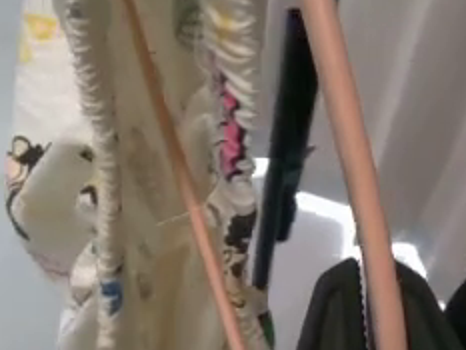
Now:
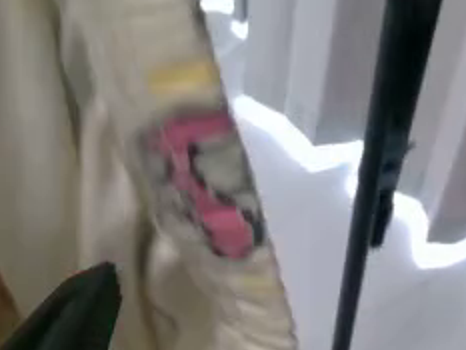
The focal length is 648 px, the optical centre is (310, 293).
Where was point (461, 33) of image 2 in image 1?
[376, 60]
